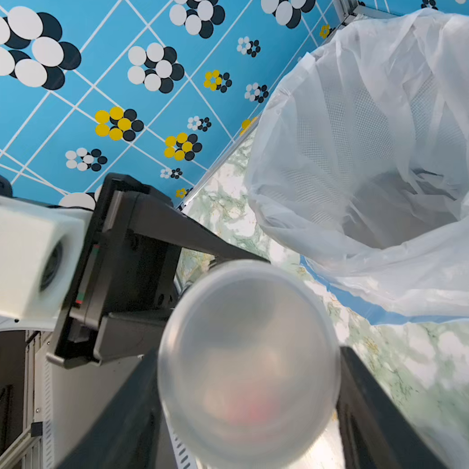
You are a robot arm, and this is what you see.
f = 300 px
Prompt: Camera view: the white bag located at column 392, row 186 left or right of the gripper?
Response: right

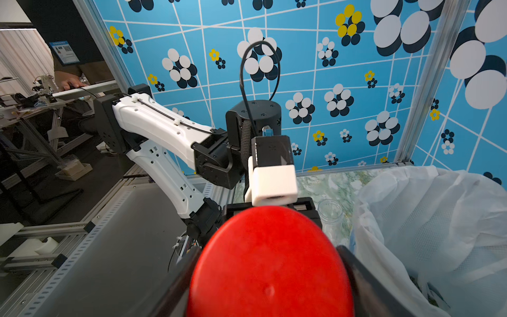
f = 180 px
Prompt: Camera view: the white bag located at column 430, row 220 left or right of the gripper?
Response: right

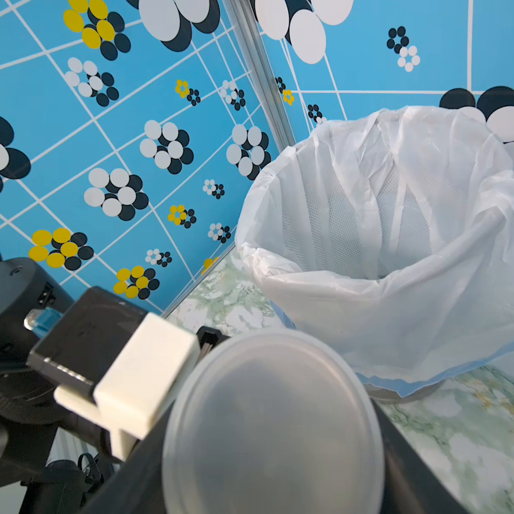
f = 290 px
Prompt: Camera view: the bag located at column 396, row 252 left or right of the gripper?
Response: right

